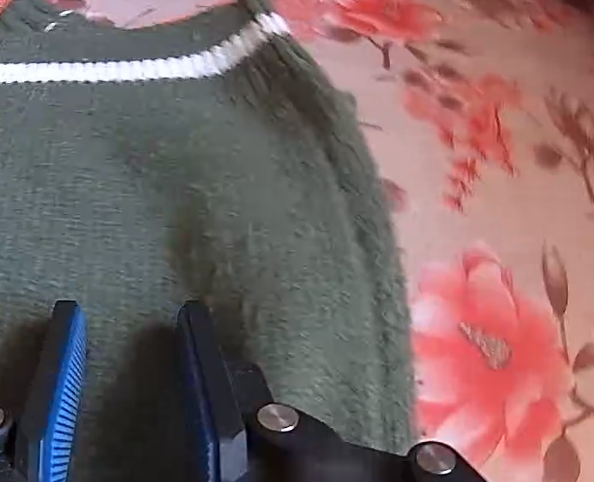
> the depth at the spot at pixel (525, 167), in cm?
Approximately 23.2 centimetres.
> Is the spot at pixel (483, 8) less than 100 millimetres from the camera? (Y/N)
N
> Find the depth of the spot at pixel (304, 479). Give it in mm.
Roughly 70 millimetres from the viewpoint.
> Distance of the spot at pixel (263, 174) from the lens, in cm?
Looks like 15.9 centimetres.
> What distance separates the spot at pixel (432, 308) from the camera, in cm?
Roughly 18.0 centimetres.
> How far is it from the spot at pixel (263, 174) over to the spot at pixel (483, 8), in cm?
~25.9 centimetres
